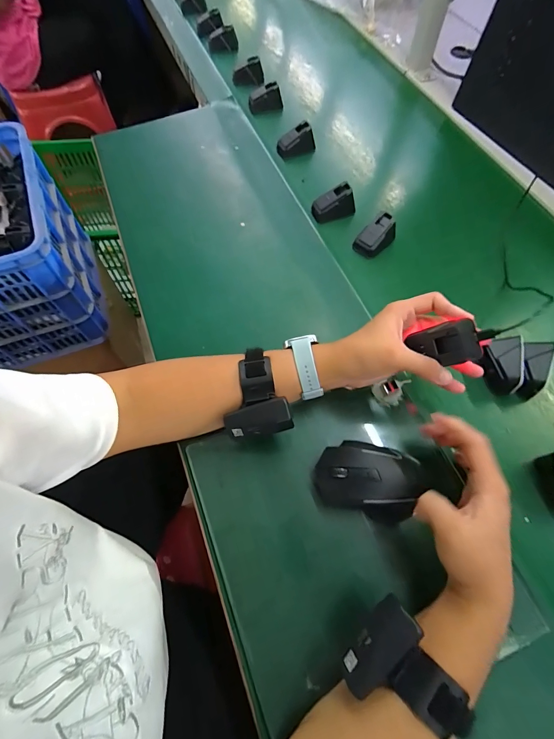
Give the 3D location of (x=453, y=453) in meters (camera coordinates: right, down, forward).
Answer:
(0.199, 0.094, 0.388)

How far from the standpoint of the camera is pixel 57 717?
0.226 meters

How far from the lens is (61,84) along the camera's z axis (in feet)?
4.155

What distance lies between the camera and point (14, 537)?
257mm

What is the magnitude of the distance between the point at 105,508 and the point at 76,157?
51.61 inches

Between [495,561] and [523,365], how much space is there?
0.247m

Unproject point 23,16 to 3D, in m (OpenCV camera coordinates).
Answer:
(-0.798, -1.113, 1.088)

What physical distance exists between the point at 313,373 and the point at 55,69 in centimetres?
167.7

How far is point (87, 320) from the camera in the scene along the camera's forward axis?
0.778m

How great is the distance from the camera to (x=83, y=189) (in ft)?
4.715

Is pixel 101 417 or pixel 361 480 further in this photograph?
pixel 361 480

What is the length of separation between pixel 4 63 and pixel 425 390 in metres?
1.685

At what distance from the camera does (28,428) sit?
10.21 inches

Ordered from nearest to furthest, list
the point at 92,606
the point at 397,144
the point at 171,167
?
1. the point at 92,606
2. the point at 171,167
3. the point at 397,144

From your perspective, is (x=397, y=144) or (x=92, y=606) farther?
(x=397, y=144)

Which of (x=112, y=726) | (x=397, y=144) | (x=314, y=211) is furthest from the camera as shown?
(x=397, y=144)

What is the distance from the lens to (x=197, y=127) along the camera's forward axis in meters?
0.686

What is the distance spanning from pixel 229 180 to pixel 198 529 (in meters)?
0.628

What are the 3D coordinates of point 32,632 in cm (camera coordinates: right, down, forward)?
(-19.3, 20.8, 27.3)

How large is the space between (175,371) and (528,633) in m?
0.428

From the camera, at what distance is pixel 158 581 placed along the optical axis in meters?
0.397

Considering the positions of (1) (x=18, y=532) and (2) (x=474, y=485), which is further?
(2) (x=474, y=485)

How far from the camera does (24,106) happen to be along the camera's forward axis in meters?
1.271
